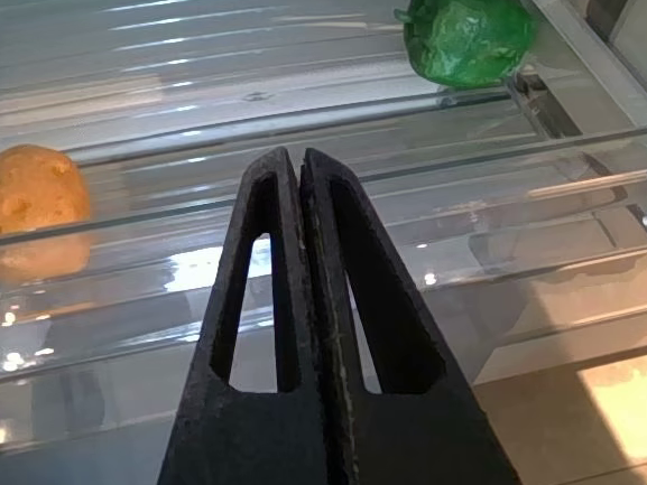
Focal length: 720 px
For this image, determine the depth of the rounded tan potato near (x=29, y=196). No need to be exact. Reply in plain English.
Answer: Estimated at 35 centimetres.
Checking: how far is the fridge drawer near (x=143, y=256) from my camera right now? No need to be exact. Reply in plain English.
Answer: It's roughly 26 centimetres from the lens.
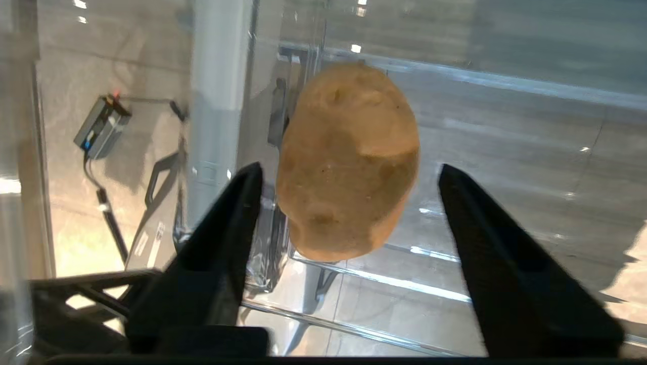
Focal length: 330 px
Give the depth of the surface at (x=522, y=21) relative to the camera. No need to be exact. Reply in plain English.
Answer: Around 17 centimetres.
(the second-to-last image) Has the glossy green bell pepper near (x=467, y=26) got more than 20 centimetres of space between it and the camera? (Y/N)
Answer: Y
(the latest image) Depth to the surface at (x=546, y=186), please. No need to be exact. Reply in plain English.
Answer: That's 20 centimetres.
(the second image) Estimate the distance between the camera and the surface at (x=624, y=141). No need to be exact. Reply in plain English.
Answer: Estimated at 18 centimetres.
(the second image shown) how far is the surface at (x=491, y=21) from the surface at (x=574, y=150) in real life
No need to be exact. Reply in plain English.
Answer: Straight line: 9 centimetres.
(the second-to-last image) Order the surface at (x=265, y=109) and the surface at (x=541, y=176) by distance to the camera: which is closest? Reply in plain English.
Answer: The surface at (x=541, y=176).
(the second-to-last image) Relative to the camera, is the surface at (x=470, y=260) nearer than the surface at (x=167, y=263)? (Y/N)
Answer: N
